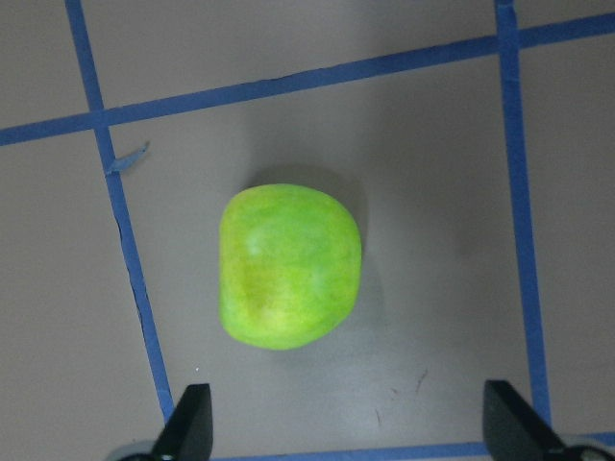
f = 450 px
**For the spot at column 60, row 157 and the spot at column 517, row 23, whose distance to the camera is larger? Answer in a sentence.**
Of the spot at column 60, row 157 and the spot at column 517, row 23, the one sitting further away is the spot at column 60, row 157.

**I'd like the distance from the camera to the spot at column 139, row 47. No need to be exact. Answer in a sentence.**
The camera's distance to the spot at column 139, row 47 comes out to 257 millimetres.

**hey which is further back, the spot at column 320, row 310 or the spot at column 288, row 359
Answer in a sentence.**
In terms of distance to the camera, between the spot at column 320, row 310 and the spot at column 288, row 359 the larger belongs to the spot at column 288, row 359.

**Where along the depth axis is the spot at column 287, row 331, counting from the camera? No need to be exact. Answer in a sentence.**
Along the camera's viewing axis, the spot at column 287, row 331 is 213 millimetres out.

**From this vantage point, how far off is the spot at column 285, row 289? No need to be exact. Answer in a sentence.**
In camera coordinates, the spot at column 285, row 289 has a depth of 210 millimetres.

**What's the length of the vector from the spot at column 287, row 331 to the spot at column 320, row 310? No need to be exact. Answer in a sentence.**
The distance from the spot at column 287, row 331 to the spot at column 320, row 310 is 19 millimetres.

